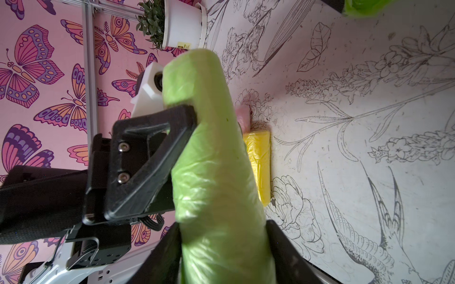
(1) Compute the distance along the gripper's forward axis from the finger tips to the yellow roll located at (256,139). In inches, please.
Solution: 8.5 inches
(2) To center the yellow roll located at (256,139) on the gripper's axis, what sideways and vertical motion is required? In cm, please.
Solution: 6.3 centimeters to the right and 5.1 centimeters down
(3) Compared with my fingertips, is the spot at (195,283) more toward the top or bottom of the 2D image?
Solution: bottom
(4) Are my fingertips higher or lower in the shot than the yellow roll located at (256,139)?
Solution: lower
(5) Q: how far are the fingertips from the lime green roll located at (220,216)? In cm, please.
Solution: 2.2 centimeters
